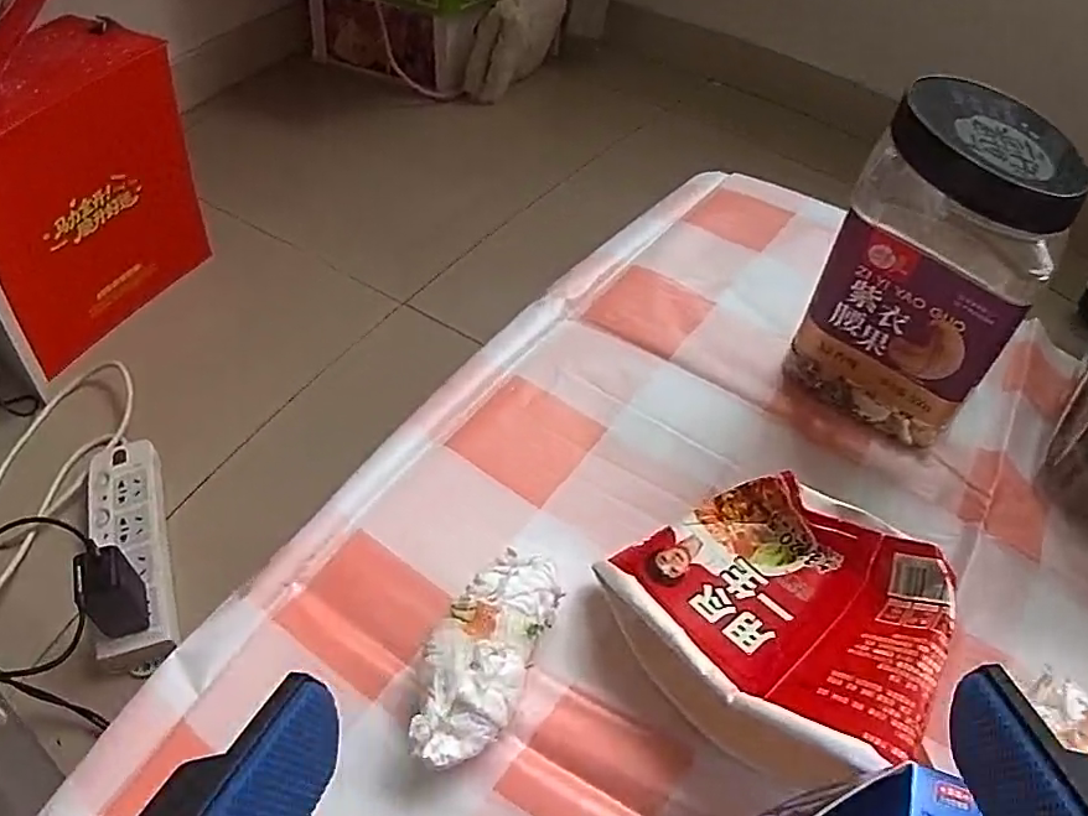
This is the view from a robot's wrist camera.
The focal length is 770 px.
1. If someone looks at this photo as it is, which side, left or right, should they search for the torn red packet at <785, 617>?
right
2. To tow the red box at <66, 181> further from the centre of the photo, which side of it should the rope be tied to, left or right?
left
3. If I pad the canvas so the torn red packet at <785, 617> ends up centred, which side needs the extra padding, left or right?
right
